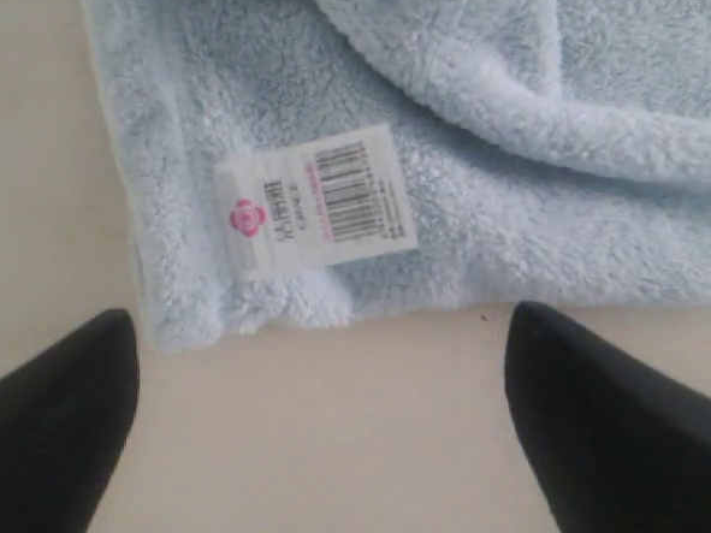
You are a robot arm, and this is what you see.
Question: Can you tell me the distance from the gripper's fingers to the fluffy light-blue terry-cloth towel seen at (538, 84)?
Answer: Approx. 10.8 cm

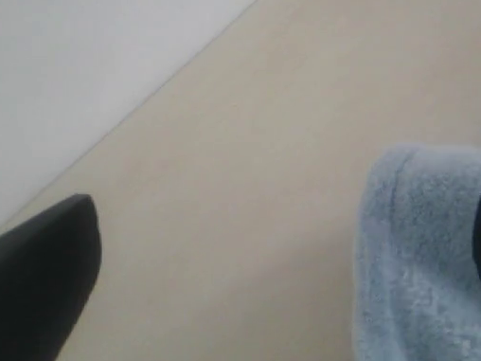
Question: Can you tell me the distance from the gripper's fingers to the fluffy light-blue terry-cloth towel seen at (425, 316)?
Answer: Approx. 8.2 cm

